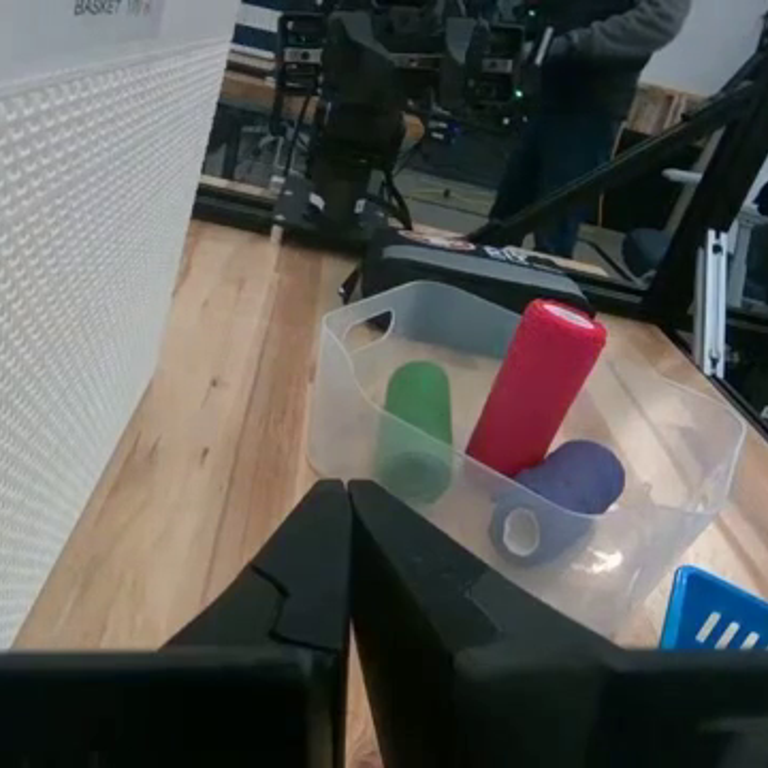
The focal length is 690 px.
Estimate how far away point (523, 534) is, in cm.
32.1
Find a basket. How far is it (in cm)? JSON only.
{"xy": [720, 619], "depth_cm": 27.5}
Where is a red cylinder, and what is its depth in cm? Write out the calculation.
Pixel: (557, 342)
Edge pixels: (499, 372), (568, 406)
Size in pixels = √((568 - 499)² + (406 - 372)²) = 77 px
Actual size ≈ 4.0 cm
Distance = focal length · actual size / size in pixels = 690 · 4.0 / 77 = 35.8 cm
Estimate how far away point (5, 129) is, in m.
0.121
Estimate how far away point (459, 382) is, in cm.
49.1
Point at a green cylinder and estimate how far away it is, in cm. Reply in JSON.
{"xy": [410, 455], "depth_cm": 33.4}
